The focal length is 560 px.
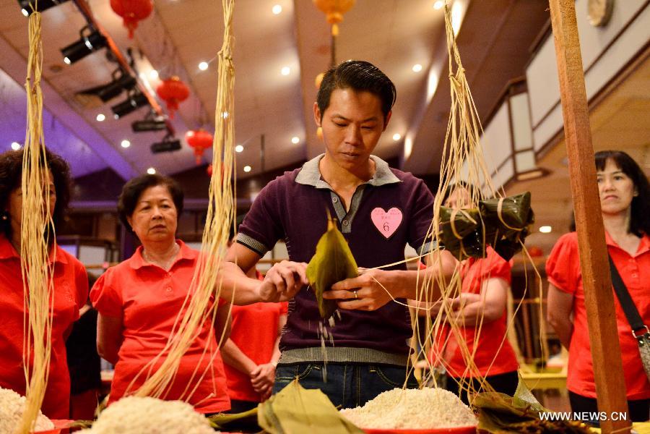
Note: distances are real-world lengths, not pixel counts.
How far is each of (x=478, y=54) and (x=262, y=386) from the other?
6.61m

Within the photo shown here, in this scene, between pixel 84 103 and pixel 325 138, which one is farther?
pixel 84 103

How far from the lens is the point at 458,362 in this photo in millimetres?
2082

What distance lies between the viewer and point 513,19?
22.0ft

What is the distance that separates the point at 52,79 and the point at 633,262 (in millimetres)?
7027

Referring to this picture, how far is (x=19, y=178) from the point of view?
1.57 metres

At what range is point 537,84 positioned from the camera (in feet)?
21.1

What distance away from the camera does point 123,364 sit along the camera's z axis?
67.0 inches

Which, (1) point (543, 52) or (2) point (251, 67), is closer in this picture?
(1) point (543, 52)

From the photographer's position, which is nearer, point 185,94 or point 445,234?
point 445,234

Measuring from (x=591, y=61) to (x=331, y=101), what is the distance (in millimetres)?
4584

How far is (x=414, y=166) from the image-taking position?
39.3ft

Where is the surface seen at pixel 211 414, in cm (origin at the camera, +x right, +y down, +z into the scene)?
(-31, 55, 156)

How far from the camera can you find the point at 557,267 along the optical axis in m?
1.97

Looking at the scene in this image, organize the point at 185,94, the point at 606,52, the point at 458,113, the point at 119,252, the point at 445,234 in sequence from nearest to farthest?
the point at 445,234
the point at 458,113
the point at 606,52
the point at 185,94
the point at 119,252

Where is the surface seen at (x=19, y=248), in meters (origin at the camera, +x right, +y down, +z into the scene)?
(-0.86, 0.09, 1.57)

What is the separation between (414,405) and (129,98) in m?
6.81

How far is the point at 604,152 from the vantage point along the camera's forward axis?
199 cm

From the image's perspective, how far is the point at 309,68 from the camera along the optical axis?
8.16 meters

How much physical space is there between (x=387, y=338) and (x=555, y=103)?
17.8ft

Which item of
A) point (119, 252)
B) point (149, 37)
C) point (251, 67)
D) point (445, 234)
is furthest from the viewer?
point (119, 252)

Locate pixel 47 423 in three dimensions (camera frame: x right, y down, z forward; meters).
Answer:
(-0.45, 0.34, 0.91)

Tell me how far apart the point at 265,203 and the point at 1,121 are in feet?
21.5
